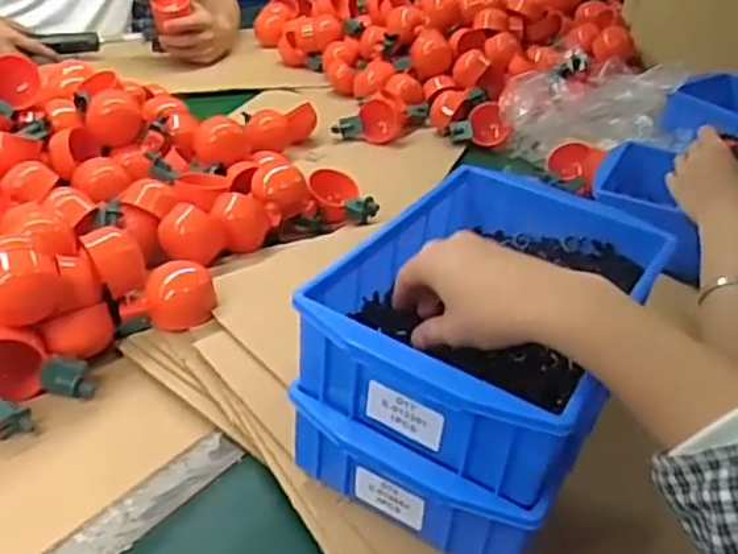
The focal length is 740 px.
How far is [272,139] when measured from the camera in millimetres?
1028

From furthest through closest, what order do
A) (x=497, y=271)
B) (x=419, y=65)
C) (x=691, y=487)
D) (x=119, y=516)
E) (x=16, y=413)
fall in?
(x=419, y=65), (x=16, y=413), (x=119, y=516), (x=497, y=271), (x=691, y=487)

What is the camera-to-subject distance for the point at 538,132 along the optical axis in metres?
1.12

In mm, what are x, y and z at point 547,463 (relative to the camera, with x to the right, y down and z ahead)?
(101, 106, 421)

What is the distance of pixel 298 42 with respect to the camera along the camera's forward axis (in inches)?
53.72

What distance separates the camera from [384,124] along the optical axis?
3.620ft

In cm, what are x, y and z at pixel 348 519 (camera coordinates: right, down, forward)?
(-1.4, 16.2, 49.8)

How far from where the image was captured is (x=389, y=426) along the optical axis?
1.469 ft

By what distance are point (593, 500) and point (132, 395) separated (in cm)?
37.9

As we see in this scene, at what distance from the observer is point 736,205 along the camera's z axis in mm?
746

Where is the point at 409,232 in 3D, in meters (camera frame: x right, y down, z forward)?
(0.030, -0.033, 0.554)

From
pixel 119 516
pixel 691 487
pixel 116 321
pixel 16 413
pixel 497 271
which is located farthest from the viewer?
pixel 116 321

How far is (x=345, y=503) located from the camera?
19.99 inches

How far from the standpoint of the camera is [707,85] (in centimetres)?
124.9

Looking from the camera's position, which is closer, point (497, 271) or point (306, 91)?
point (497, 271)

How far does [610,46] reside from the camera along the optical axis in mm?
1249

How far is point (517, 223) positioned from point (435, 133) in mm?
563

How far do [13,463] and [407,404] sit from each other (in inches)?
12.59

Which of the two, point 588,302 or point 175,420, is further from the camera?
point 175,420

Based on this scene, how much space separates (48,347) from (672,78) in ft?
2.98

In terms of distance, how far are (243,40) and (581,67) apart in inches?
26.96

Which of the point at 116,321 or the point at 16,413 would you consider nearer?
the point at 16,413

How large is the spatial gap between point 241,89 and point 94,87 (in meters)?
0.51
